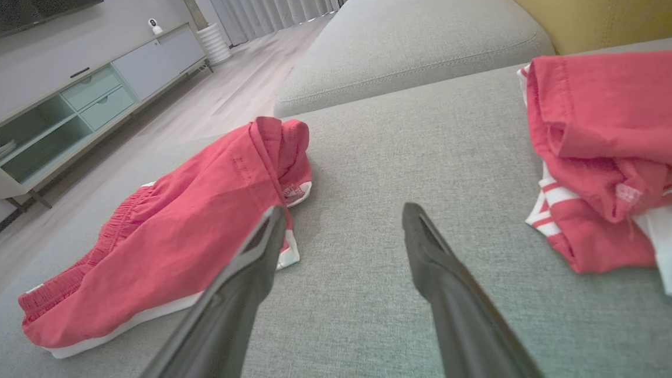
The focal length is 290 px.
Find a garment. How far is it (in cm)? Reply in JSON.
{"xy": [170, 238], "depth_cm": 20.5}
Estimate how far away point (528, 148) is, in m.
0.21
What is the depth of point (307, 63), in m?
0.68
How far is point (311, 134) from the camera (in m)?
0.35
